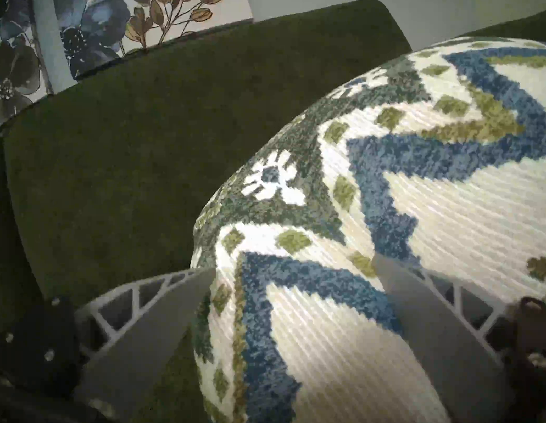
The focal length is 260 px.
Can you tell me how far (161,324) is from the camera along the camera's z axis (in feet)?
0.269

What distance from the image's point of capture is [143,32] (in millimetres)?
708

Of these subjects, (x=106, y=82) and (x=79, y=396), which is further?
(x=106, y=82)

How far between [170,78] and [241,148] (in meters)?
0.200

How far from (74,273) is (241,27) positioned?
601 mm

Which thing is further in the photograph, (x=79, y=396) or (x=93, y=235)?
(x=93, y=235)

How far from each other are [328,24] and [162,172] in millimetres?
477

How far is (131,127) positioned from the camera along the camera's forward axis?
451mm

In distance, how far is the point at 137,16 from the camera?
685 millimetres

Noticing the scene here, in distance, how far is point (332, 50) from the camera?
500 mm

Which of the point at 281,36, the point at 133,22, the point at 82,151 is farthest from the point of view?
the point at 133,22

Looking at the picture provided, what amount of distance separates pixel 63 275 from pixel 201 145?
362 mm

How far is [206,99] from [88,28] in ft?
2.007

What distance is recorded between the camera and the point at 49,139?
43.9cm

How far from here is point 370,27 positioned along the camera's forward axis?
1.729ft

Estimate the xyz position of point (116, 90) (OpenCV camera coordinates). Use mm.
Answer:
(-308, -232, 459)

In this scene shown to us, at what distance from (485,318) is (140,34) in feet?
3.252

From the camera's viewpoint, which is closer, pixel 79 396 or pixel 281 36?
pixel 79 396

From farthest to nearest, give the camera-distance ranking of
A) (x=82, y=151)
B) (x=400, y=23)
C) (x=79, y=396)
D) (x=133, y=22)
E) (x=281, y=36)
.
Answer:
1. (x=400, y=23)
2. (x=133, y=22)
3. (x=281, y=36)
4. (x=82, y=151)
5. (x=79, y=396)

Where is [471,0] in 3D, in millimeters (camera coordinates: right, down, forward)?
(999, -1081, 933)

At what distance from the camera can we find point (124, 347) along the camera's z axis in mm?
66

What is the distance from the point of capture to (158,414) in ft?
0.638

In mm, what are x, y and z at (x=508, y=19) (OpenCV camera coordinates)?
(1125, -931, 839)
